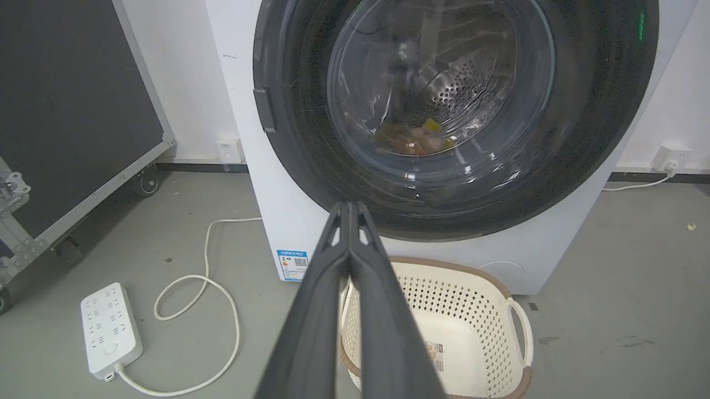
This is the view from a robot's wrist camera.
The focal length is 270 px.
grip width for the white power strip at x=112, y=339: 11.3 centimetres.
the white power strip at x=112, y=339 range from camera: 56.9 centimetres.
